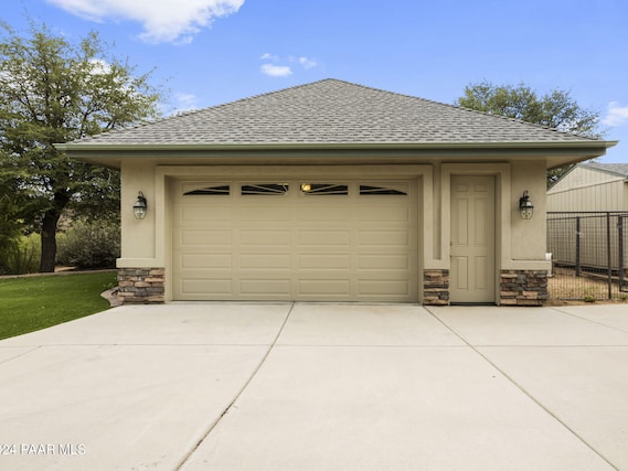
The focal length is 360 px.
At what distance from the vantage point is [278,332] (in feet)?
16.2

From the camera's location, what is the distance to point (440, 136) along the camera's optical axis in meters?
6.31

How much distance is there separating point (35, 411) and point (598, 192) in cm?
1428

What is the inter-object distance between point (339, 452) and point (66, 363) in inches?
125

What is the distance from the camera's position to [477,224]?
6.65 m

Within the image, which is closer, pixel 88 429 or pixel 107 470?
pixel 107 470

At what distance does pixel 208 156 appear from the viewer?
21.0ft

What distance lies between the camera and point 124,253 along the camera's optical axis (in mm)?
7041

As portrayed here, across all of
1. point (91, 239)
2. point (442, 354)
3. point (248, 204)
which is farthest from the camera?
point (91, 239)

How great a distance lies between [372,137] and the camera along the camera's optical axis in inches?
252

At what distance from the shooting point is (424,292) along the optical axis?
259 inches

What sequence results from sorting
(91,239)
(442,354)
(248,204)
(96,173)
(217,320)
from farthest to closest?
(91,239) → (96,173) → (248,204) → (217,320) → (442,354)

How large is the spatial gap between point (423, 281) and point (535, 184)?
107 inches

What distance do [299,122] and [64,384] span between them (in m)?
5.68

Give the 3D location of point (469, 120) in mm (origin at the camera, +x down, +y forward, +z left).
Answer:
(-2346, 7232, -3190)

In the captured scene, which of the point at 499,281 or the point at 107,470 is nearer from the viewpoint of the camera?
the point at 107,470

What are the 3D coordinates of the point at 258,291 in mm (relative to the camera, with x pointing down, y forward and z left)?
(1102, 7111, 1068)

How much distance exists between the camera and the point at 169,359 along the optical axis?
3953 mm

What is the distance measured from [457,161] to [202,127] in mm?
4940

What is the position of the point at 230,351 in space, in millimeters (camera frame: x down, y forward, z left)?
(1330, 4182, 955)

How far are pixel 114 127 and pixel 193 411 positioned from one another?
13610 millimetres

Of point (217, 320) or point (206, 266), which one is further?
point (206, 266)

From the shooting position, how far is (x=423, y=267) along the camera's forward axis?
21.6 feet
